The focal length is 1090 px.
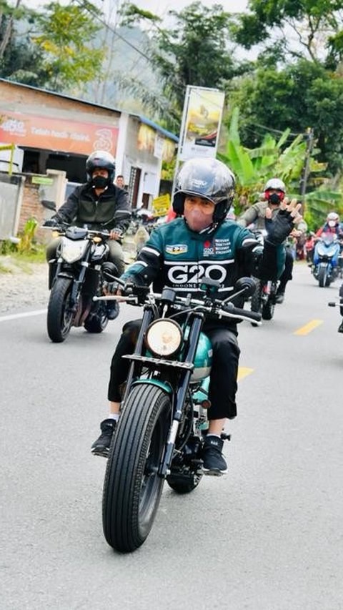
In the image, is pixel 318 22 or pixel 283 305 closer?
pixel 283 305

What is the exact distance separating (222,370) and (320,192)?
120 feet

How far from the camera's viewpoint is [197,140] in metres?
39.9

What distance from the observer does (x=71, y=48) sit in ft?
175

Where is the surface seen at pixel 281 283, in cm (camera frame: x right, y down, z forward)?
(157, -30, 1555)

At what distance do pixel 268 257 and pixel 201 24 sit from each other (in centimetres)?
5308

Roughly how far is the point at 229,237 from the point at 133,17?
55.1 meters

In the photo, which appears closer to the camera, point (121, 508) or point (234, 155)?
point (121, 508)

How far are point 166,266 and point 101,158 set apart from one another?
544 cm

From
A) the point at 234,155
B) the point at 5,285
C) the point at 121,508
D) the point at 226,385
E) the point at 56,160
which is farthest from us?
the point at 56,160

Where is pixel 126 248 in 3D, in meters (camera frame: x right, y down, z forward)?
(-1.18, -1.49, 28.89)

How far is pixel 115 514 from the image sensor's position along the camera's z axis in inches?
173

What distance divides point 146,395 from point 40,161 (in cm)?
3510

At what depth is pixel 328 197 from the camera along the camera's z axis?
41.4 metres

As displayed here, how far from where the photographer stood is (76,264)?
10.6 m

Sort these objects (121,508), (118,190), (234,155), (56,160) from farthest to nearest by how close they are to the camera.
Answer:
(56,160) → (234,155) → (118,190) → (121,508)

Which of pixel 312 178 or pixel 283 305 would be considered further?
pixel 312 178

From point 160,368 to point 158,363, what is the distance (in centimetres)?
8

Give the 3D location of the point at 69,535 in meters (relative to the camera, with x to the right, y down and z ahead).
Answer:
(-0.44, 1.00, 4.71)

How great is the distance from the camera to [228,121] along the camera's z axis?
54.2m

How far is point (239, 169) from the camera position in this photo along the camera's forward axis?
33.8m

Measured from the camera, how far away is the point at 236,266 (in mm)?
5559

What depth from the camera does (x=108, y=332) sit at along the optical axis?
12031mm
